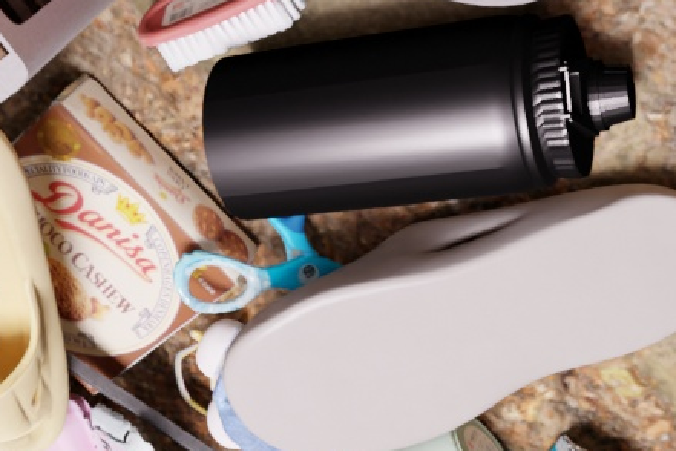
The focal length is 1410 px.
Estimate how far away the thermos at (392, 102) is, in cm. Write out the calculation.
Edges: (202, 143), (635, 89)
Real span parallel to the image plane ~ 21.4 cm
Span in the image = sqrt((635 - 202)**2 + (143 - 89)**2) = 436 px
Distance = focal length * real span / span in the image = 1410 * 21.4 / 436 = 69.2 cm
